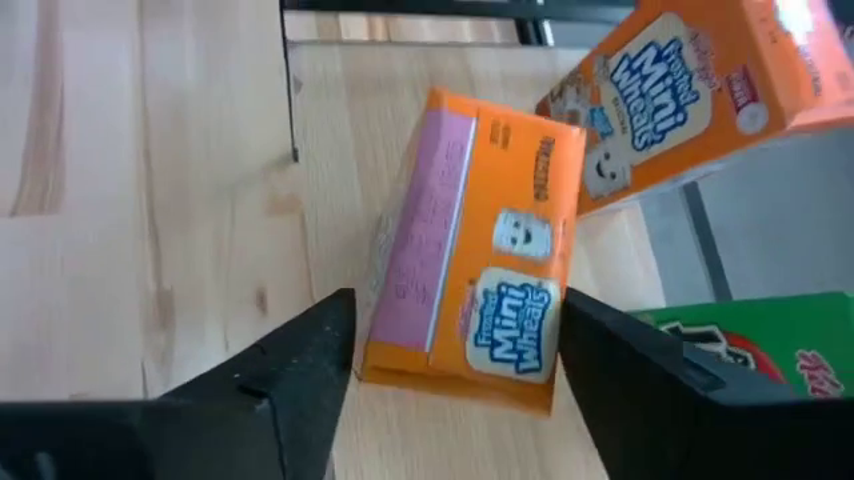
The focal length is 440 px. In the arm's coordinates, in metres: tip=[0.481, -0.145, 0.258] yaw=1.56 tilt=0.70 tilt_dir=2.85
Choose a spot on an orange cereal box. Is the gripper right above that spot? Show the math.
Orange cereal box: at (475, 254)
Where the gripper would land: (467, 312)
Offset right in the image ~ -0.002 m
Offset up in the image ~ 0.011 m
Image right, in the arm's axes = (cos(yaw), sin(yaw)) = (cos(1.56), sin(1.56)) = (0.011, 1.000)
Image up, in the arm's axes = (-sin(yaw), cos(yaw)) = (-1.000, 0.011)
Move = offset right * image right + offset up * image up = -0.002 * (0.011, 1.000) + 0.011 * (-1.000, 0.011) = (-0.011, -0.002) m
Target = tip + move = (0.481, -0.145) + (-0.011, -0.002) = (0.470, -0.147) m
Distance to move = sqrt((-0.011)**2 + (-0.002)**2) = 0.011 m
Lined up (within 0.02 m)? 0.011 < 0.02, so yes
